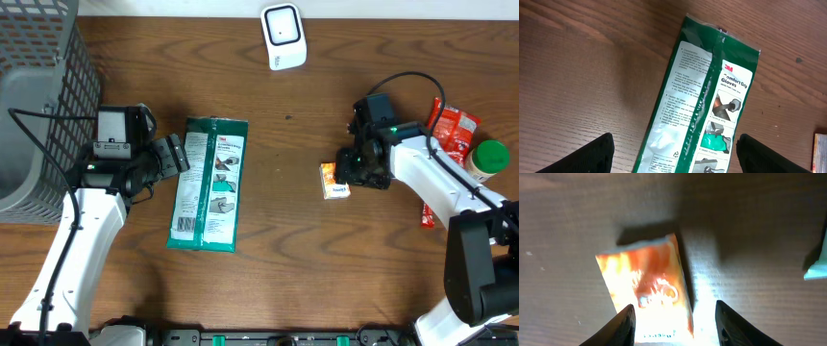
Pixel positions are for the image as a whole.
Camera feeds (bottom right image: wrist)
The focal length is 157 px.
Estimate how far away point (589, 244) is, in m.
0.13
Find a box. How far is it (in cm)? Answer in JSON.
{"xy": [647, 288], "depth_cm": 9.8}
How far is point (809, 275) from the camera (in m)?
0.10
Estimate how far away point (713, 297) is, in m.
0.12
